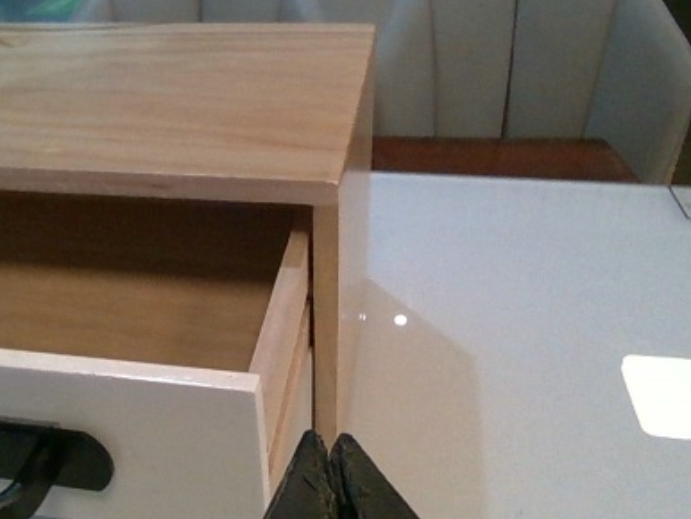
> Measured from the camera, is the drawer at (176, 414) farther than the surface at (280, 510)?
Yes.
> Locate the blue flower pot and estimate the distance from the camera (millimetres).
Not visible.
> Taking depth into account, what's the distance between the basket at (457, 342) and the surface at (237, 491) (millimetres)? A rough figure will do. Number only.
Not found.
